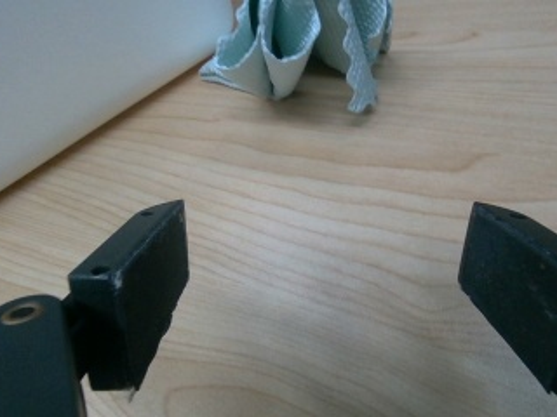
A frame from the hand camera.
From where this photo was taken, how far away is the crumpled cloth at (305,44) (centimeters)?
I'd estimate 16.0 centimeters.

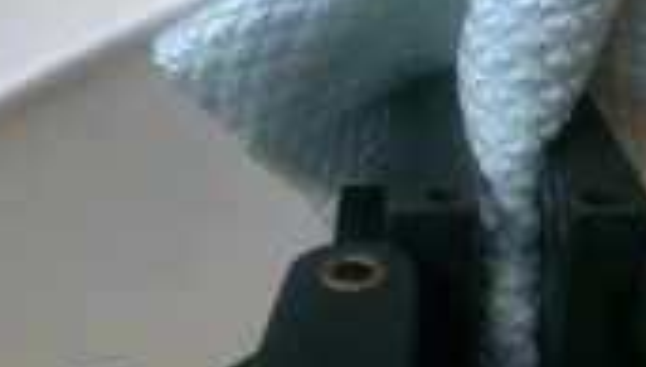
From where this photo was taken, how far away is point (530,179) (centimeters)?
I'd estimate 8.7 centimeters.

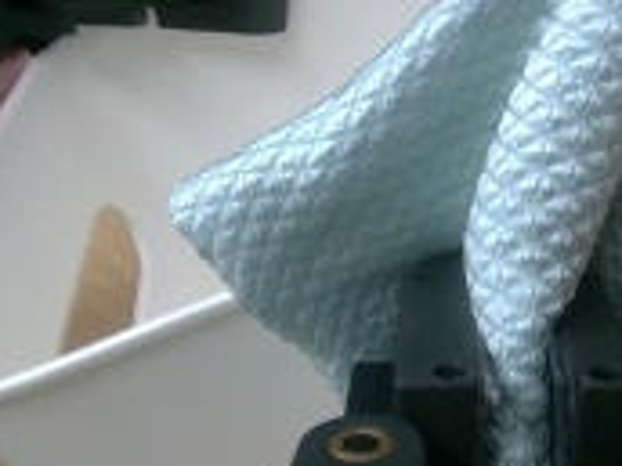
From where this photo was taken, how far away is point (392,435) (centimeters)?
I'd estimate 7.0 centimeters.

